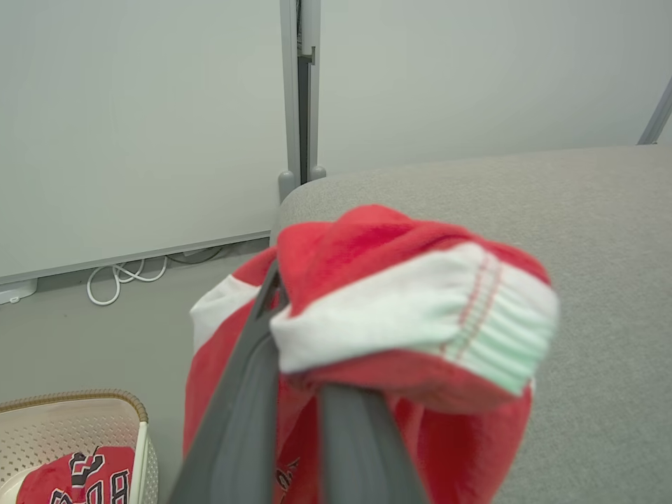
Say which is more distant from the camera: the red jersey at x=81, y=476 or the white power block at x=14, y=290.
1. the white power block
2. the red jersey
1

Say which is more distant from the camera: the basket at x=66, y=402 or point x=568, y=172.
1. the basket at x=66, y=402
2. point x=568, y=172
2

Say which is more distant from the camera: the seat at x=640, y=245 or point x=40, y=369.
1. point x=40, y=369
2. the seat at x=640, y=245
1

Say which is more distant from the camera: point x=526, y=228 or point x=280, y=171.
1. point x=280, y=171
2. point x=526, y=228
1

